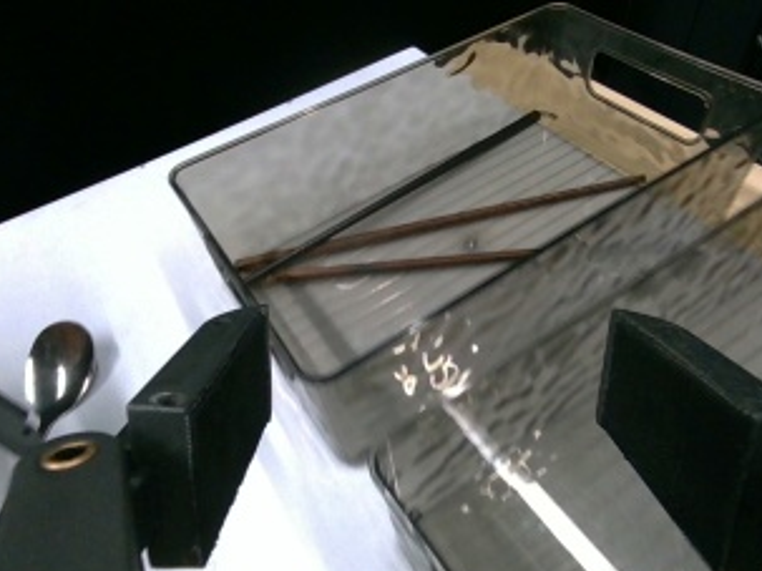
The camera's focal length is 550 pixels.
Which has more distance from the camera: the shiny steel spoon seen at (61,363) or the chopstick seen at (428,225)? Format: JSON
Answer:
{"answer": "chopstick"}
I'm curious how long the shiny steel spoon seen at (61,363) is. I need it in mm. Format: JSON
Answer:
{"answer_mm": 47}
